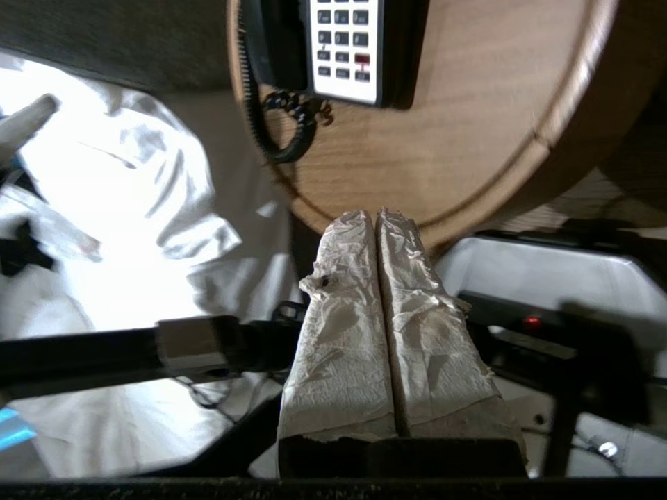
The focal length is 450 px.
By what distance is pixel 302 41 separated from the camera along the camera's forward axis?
1.236ft

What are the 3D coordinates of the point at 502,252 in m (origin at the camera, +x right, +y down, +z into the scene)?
(0.258, 0.004, 0.682)

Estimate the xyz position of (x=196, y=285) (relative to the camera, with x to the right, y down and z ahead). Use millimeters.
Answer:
(-260, 69, 849)

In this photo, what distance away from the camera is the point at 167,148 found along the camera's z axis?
0.773 meters

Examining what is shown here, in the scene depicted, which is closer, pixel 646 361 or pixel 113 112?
pixel 646 361

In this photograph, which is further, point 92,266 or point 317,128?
point 92,266

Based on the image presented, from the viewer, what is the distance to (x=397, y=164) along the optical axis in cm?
38.0

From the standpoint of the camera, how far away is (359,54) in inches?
13.38

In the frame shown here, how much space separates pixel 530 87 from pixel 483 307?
511mm

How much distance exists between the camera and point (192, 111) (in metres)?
0.795

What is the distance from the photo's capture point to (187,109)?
78.9 cm

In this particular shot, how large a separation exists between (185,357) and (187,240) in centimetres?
25.9

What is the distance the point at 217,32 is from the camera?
77.4 centimetres

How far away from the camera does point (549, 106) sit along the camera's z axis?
0.279m

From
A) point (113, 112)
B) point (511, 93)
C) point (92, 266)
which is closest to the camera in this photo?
point (511, 93)

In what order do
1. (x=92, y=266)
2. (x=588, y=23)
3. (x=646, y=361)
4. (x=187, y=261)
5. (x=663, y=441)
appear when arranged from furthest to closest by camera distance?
(x=92, y=266) → (x=187, y=261) → (x=646, y=361) → (x=663, y=441) → (x=588, y=23)

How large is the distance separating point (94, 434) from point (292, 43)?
1.271 metres

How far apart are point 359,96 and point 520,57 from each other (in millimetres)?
121

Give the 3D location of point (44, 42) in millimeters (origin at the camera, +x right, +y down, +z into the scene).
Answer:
(-399, -287, 611)

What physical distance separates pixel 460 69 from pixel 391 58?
0.051m

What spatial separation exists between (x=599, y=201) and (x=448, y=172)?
0.609 m

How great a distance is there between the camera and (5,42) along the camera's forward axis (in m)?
0.586

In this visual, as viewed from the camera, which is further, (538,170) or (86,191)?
(86,191)
